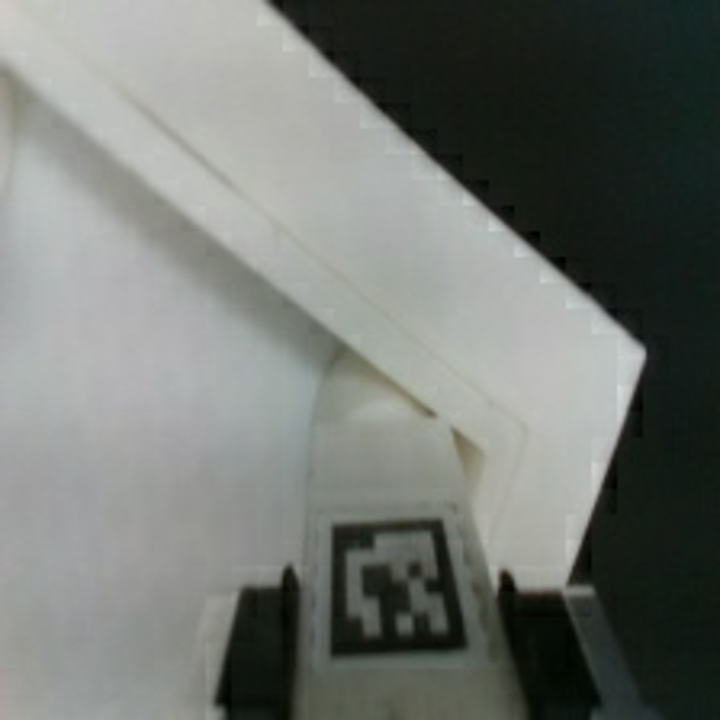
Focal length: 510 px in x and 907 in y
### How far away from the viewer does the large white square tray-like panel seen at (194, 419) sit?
About 5.5 inches

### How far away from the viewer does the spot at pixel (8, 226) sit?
About 5.0 inches

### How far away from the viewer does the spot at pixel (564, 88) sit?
About 5.1 inches

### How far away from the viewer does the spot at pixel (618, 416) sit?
About 4.6 inches

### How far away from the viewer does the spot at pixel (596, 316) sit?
About 4.5 inches

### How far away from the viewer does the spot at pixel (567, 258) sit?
About 5.5 inches

